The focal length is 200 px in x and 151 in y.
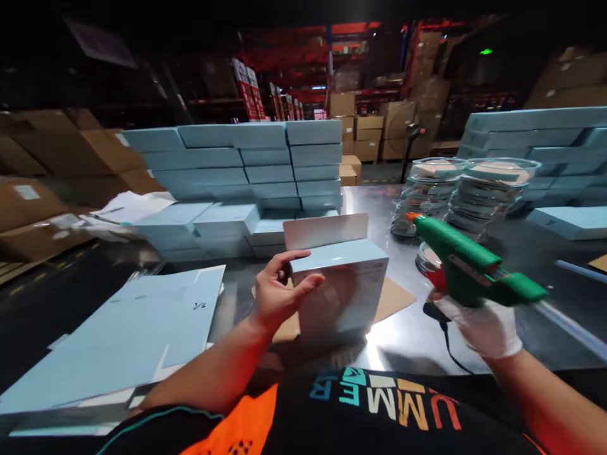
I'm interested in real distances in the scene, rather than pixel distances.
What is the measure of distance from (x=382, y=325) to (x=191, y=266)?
2.001 ft

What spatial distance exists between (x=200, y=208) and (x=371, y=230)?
741mm

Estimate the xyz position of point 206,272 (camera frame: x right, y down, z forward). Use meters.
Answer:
(-0.254, 0.157, 0.557)

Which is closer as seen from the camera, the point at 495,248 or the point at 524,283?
the point at 524,283

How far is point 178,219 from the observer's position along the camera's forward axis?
1.970 feet

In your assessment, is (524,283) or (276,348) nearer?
(524,283)

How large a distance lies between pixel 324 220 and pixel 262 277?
5.29 inches

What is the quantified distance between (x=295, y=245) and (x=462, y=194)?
0.590m

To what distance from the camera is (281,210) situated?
71.5 centimetres

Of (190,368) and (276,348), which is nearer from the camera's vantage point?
(190,368)

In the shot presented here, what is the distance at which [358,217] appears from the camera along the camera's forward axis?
1.020 feet

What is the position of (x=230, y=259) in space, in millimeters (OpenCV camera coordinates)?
(-231, 137, 664)

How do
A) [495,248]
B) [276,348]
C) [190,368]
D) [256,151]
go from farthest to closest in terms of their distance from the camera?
[495,248] > [256,151] > [276,348] > [190,368]

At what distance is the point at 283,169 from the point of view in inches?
24.16

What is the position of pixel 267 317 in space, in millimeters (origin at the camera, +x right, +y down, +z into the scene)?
(-45, 153, 261)

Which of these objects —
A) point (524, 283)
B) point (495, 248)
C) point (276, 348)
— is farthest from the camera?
point (495, 248)

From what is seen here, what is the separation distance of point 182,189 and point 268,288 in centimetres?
64.2

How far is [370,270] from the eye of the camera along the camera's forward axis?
273 millimetres

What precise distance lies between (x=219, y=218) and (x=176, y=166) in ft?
0.914

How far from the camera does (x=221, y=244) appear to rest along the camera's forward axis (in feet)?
2.013

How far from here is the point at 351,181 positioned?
5.812 ft

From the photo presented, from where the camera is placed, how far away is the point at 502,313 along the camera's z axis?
0.693ft

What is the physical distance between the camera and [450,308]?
0.740 ft
